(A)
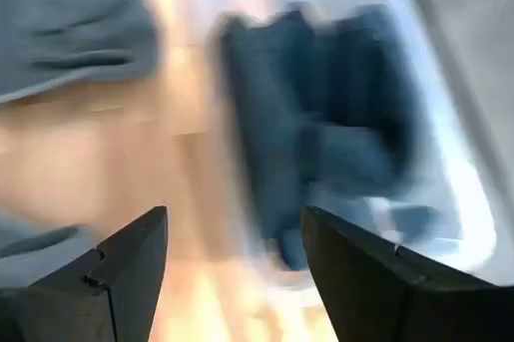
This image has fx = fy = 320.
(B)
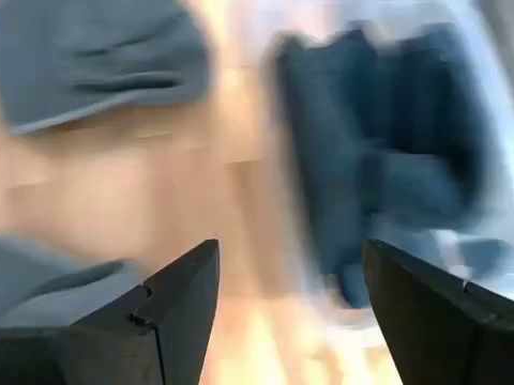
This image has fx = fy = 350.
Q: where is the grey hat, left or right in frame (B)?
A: left
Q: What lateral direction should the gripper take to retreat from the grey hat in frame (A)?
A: right
